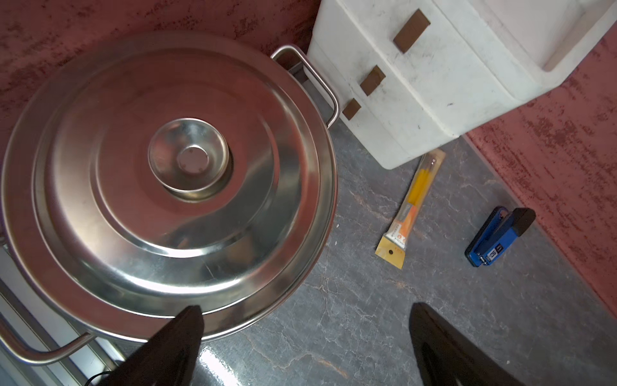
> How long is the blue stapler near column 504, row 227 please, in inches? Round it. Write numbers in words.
six inches
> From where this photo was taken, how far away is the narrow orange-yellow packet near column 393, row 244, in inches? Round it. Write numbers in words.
sixteen inches
